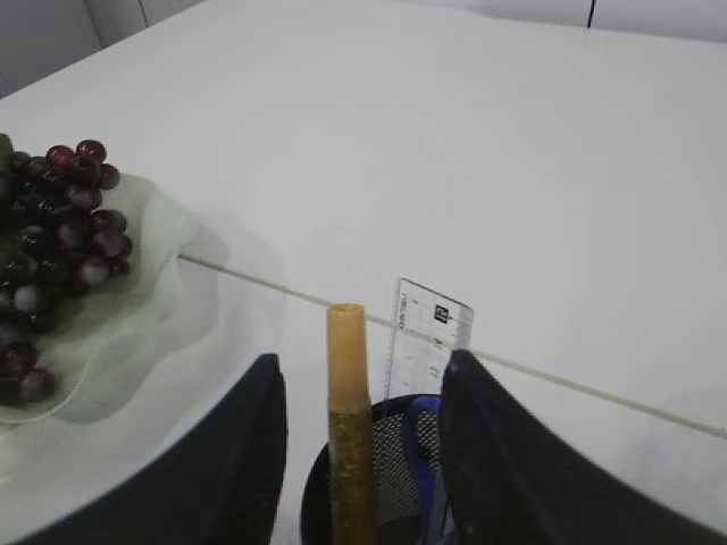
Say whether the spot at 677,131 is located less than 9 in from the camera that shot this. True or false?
false

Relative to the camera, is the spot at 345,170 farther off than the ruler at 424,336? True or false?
true

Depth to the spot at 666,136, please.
20.2 in

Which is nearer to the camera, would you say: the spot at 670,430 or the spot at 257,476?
the spot at 257,476

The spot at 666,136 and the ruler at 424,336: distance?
17.1 in

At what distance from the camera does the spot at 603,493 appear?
2.7 in

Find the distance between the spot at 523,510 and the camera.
2.7 in

